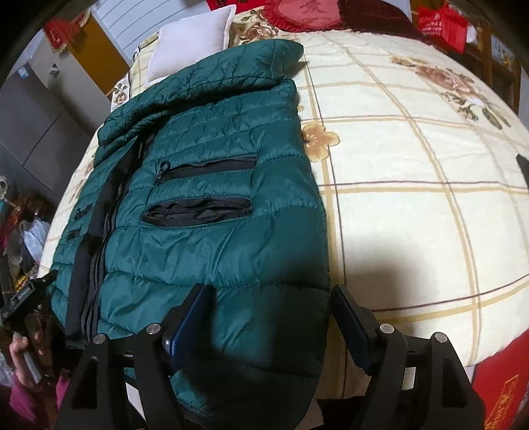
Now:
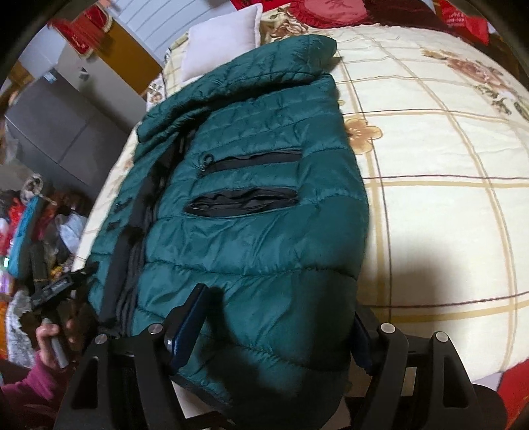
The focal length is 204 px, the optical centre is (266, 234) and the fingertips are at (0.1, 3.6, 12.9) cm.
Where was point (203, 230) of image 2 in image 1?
[159, 240]
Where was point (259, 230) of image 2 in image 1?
[216, 242]
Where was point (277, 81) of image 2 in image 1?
[238, 86]
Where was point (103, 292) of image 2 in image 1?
[67, 304]
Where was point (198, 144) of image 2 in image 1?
[155, 150]
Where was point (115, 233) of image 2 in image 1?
[75, 242]
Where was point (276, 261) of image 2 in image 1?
[236, 275]
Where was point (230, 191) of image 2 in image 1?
[185, 200]
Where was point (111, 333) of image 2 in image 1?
[78, 345]
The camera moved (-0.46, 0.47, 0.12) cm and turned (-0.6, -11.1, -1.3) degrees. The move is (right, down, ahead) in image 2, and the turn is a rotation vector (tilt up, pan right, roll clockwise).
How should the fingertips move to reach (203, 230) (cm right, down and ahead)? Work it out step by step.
Same point in image 1: (159, 240)
Lens distortion: too large to triangulate
Depth by eye: about 15.7 cm
Right of the camera: about -5.0 cm
Down from the camera: about -0.4 cm
From the fingertips = (right, down, depth) - fingertips = (-5.0, -0.4, 15.7) - (0.1, 3.6, 12.9) = (-5.1, -4.0, 2.8) cm
Would closing now pinch that exact spot? no
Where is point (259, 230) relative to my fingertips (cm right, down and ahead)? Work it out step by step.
Same point in image 1: (216, 242)
Lens distortion: small
With the camera's turn undone = (216, 242) rotated by (0.6, 11.1, 1.3) degrees = (256, 239)
Parallax in y = 239 - 230 = 9 px, too small to triangulate
Depth by eye: about 13.0 cm
Right of the camera = (x - centre x) * depth / focal length = (259 - 266) * 13.0 / 204 = -0.4 cm
Down from the camera = (y - centre y) * depth / focal length = (230 - 234) * 13.0 / 204 = -0.3 cm
From the fingertips = (right, down, depth) - fingertips = (-0.4, -0.3, 13.0) - (0.1, 3.6, 12.9) = (-0.5, -3.9, 0.1) cm
Would closing now pinch that exact spot? no
